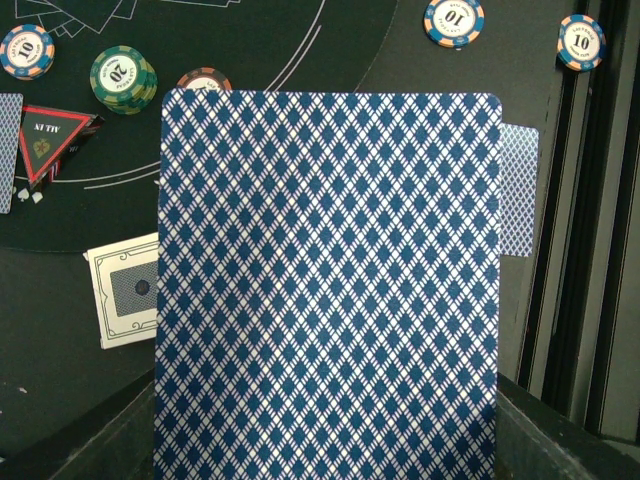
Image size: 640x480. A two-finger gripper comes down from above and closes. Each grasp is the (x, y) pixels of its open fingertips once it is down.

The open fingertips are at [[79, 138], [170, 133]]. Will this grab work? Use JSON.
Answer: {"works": false, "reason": "misses"}

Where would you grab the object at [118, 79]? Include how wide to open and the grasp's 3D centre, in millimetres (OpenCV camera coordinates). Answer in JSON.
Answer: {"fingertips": [[99, 120], [161, 54]], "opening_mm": 64, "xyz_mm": [-135, -110, 274]}

